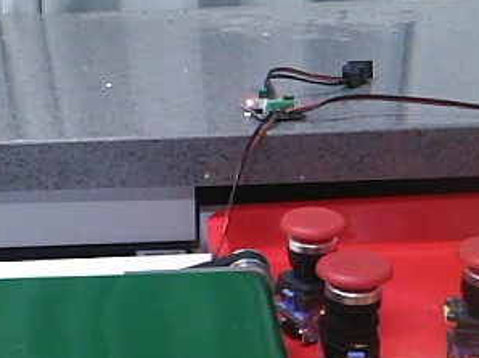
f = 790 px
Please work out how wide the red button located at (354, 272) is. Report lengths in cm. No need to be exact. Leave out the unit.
4
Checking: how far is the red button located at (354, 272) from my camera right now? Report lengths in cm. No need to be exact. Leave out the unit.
40
